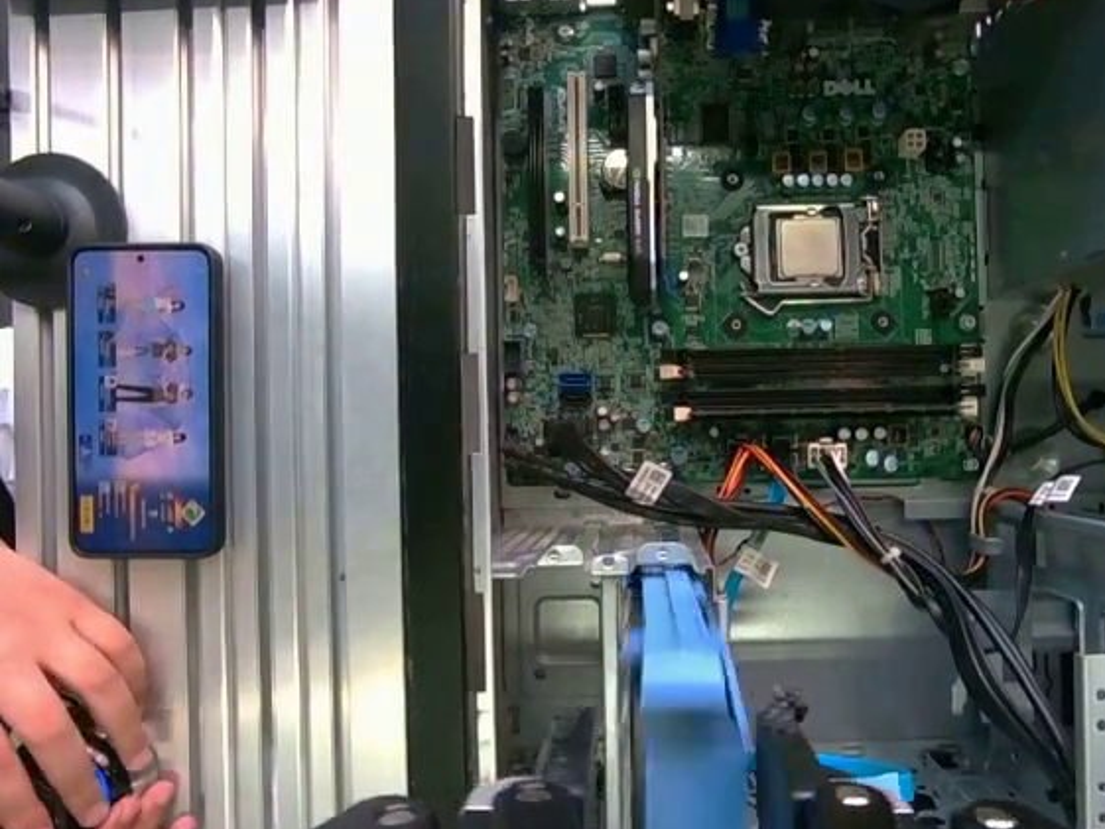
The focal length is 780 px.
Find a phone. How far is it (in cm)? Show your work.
Location: (146, 300)
Endpoints: (144, 244), (148, 556)
Apparent size = sqrt((148 - 144)^2 + (556 - 244)^2) = 312 px
Physical size ≈ 16.4 cm
Distance from the camera = focal length * physical size / apparent size = 780 * 16.4 / 312 = 41.0 cm
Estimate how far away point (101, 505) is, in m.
0.408
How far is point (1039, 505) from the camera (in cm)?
33.2
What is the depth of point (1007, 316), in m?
0.406
